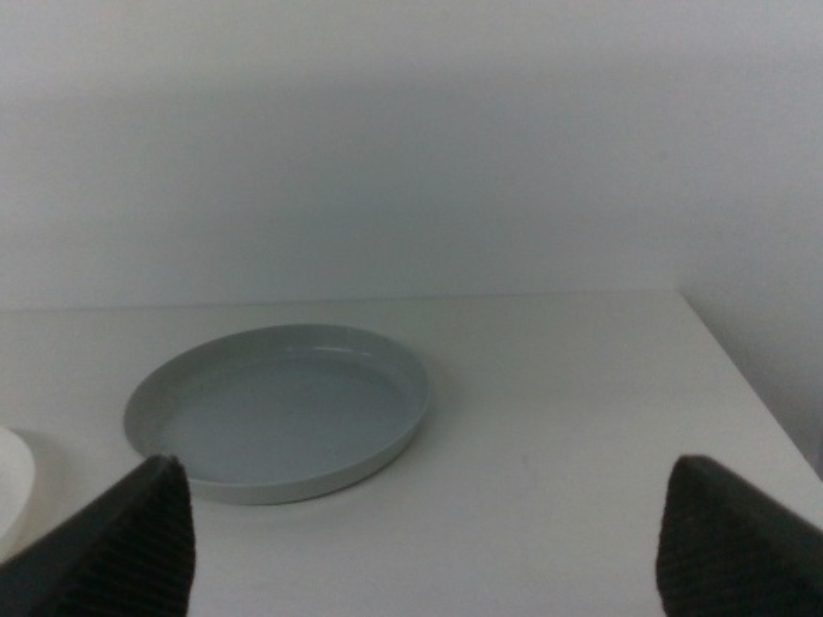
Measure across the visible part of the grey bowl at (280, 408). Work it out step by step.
Real size ≈ 18.3 cm
Edge pixels: (130, 444), (430, 384)
Apparent size = √((430 - 130)² + (444 - 384)²) = 306 px
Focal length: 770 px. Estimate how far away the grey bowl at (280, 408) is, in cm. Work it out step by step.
Depth = focal length · real size / apparent size = 770 · 18.3 / 306 = 46.0 cm
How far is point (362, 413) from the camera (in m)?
0.49
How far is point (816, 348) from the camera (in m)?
0.67
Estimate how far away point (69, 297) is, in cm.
67.5
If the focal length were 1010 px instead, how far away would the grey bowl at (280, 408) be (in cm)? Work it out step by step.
Depth = focal length · real size / apparent size = 1010 · 18.3 / 306 = 60.4 cm
